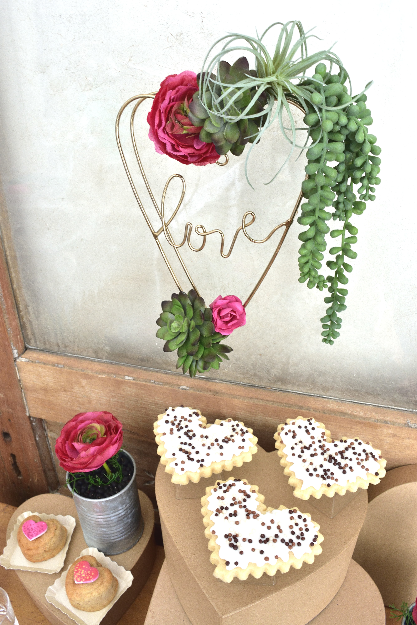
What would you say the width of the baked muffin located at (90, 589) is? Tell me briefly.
It measures about 5.3 cm.
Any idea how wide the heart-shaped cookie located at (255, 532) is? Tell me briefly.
10.6 cm wide.
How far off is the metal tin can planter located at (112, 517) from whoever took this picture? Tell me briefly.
It's about 65.7 cm away.
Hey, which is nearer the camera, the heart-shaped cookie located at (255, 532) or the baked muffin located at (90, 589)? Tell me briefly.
The heart-shaped cookie is nearer the lens.
